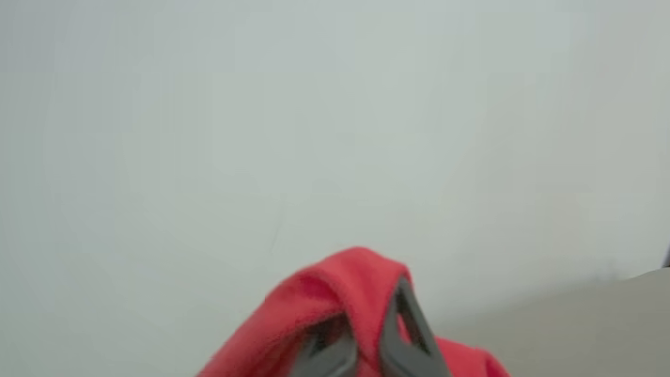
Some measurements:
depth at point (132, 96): 440 millimetres
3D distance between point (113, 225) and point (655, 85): 1099 millimetres
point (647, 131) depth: 1043 millimetres
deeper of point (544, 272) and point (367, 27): point (544, 272)
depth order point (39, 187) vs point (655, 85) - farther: point (655, 85)
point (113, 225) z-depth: 452 millimetres
